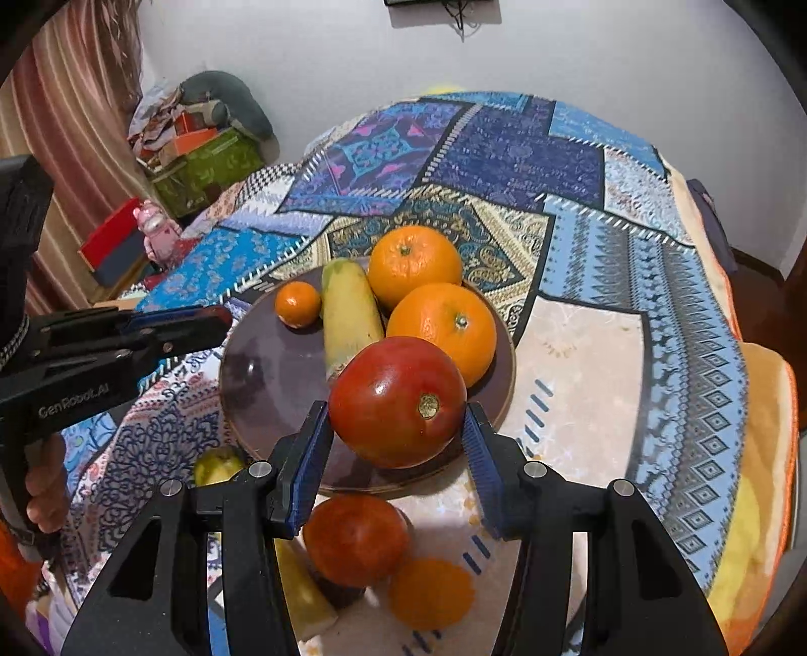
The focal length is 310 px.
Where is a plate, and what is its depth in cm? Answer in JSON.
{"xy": [273, 365], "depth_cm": 20.7}
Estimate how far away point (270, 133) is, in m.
1.23
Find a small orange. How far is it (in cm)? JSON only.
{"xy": [413, 256], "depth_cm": 20.0}
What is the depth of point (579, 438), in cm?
14.6
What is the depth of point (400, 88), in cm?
97.8
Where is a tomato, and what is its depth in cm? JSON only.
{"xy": [396, 404], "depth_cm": 9.5}
